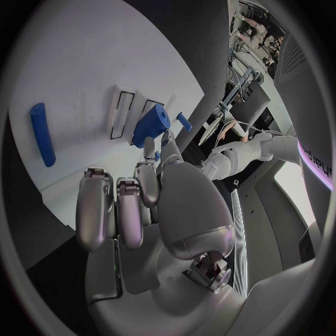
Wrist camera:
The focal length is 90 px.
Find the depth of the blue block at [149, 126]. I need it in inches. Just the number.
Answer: 4.7
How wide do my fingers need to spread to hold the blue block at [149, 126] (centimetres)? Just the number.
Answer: 3.0
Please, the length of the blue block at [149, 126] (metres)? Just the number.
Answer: 0.066
